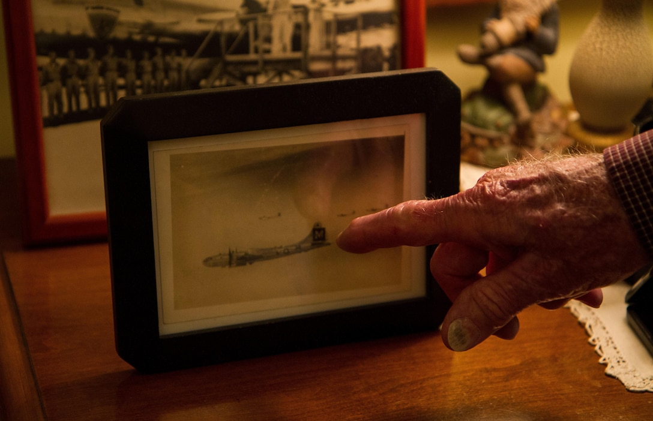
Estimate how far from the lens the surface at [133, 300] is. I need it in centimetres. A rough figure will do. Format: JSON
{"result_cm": 66}
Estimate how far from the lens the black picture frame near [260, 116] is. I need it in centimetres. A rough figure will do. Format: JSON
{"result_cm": 67}
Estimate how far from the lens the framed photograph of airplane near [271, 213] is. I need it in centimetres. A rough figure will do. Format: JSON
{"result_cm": 69}
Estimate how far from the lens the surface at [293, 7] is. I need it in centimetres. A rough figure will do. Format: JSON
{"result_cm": 86}
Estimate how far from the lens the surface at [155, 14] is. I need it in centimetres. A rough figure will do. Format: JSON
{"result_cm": 83}
